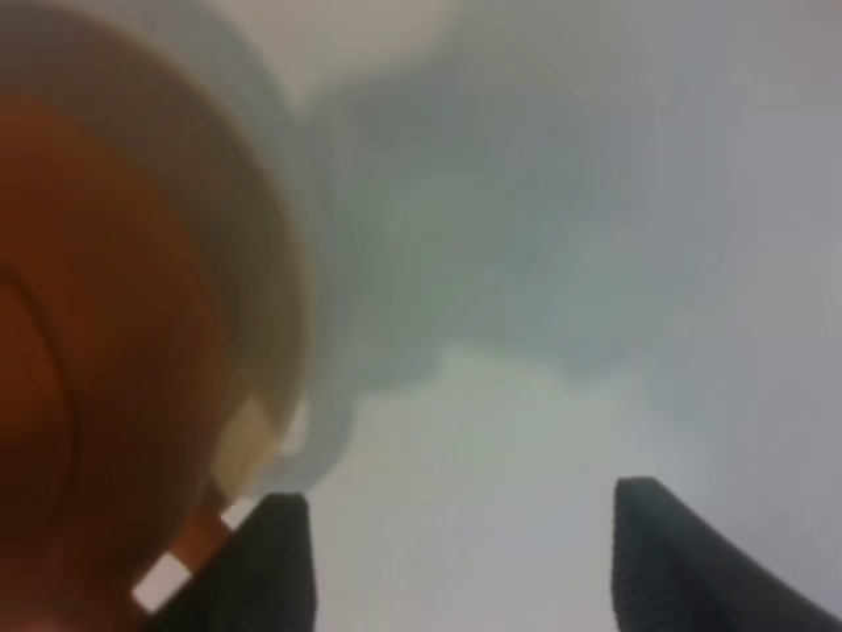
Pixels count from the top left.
Distance and direction, both horizontal and vertical, from the gripper's aim to the coaster seen at 270,289?
(1) right 3.1 centimeters, then up 1.8 centimeters
(2) left 3.1 centimeters, then up 1.8 centimeters
Answer: (2) left 3.1 centimeters, then up 1.8 centimeters
Ignoring left-right and up-down, how far ahead of the fingers along the approach axis is the coaster seen at 270,289?
(1) 3.5 centimeters
(2) 5.0 centimeters
Answer: (2) 5.0 centimeters
